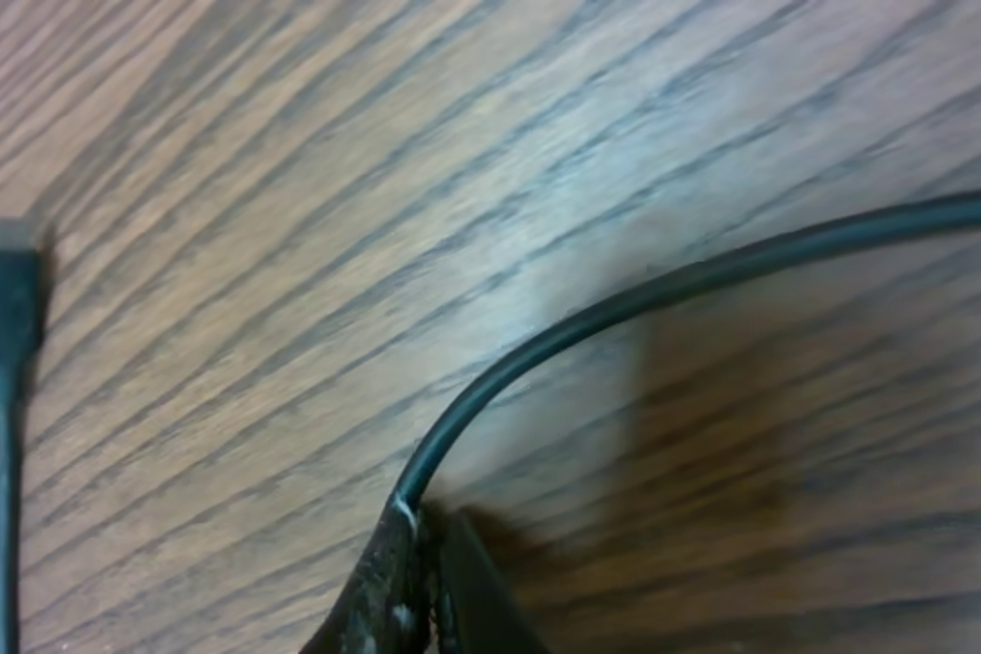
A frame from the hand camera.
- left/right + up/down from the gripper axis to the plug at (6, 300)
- 91 mm to the left, then 25 mm up
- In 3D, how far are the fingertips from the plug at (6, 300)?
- 103 mm
